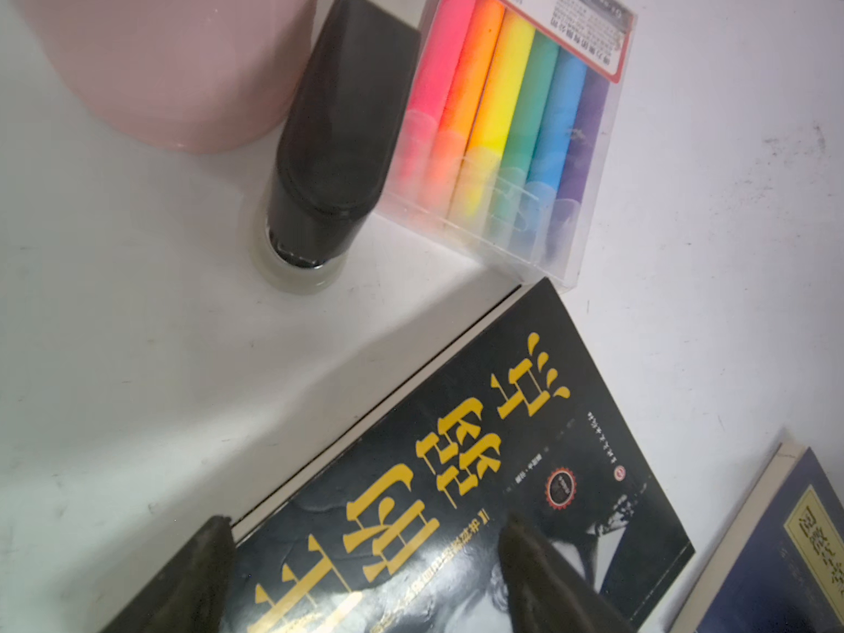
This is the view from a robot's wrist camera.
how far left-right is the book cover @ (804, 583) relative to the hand right by 23.5 centimetres
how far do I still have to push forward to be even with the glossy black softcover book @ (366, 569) 1.9 centimetres
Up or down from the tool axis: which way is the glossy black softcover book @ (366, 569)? down
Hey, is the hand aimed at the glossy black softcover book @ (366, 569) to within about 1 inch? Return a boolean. false
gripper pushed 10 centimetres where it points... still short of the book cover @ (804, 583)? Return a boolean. false
